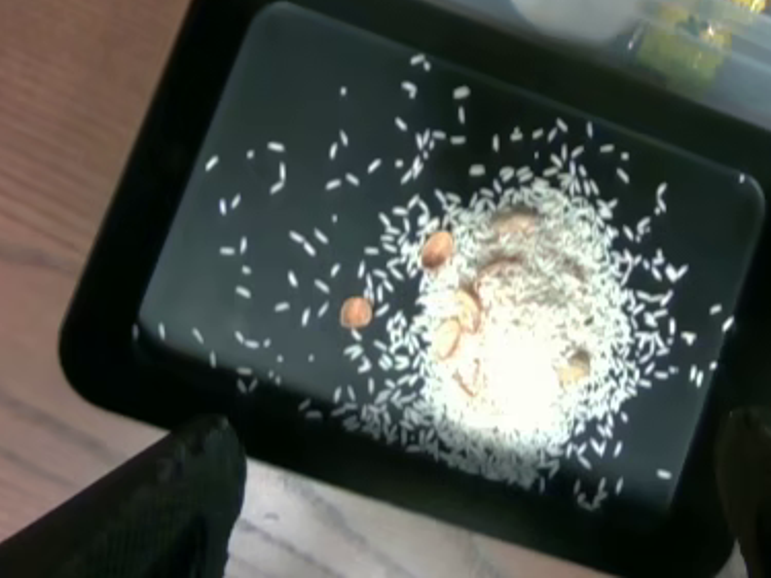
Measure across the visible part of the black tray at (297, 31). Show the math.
Real span ≈ 19.4 cm
Opposite edges: (375, 497), (528, 39)
Apparent span = √((528 - 375)² + (497 - 39)²) = 483 px
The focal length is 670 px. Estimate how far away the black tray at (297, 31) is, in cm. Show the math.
Depth = focal length · real span / apparent span = 670 · 19.4 / 483 = 26.9 cm
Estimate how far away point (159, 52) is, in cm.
29.0
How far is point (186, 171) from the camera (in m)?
0.28
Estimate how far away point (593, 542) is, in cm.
28.5
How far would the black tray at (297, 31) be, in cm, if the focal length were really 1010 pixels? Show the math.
Depth = focal length · real span / apparent span = 1010 · 19.4 / 483 = 40.6 cm
